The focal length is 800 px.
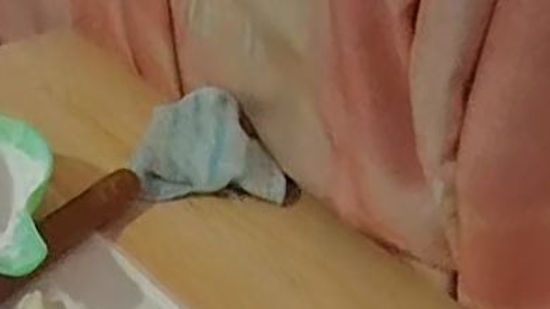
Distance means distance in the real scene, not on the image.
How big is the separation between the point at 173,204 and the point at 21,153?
0.121 meters

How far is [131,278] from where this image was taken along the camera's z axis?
1.863ft

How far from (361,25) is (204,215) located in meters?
0.215

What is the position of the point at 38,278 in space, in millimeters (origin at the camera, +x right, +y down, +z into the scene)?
(-166, 87, 557)

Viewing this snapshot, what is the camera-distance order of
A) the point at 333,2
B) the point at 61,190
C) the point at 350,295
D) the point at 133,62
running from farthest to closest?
the point at 133,62 → the point at 61,190 → the point at 350,295 → the point at 333,2

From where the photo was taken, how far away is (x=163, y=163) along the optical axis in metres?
0.659

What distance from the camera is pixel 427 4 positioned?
0.443 m

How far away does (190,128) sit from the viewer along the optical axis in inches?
25.95

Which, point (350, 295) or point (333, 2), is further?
point (350, 295)

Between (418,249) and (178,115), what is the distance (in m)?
0.238

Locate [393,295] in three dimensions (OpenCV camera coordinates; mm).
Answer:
(86, 103, 579)

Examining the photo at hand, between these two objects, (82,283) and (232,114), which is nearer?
(82,283)

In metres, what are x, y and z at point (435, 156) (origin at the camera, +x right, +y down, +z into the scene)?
(0.096, 0.001, 0.476)

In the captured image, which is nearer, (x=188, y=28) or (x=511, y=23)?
(x=511, y=23)

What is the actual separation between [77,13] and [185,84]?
16.6 cm

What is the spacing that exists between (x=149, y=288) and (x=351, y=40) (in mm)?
223

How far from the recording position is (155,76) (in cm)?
77.0

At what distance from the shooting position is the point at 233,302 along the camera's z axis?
0.561 m

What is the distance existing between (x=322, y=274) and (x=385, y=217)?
2.67 inches

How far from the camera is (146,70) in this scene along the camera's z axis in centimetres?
77.4

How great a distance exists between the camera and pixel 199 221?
2.040ft

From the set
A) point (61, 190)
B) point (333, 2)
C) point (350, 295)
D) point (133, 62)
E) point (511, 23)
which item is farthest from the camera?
point (133, 62)

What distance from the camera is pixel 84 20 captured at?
81.7cm
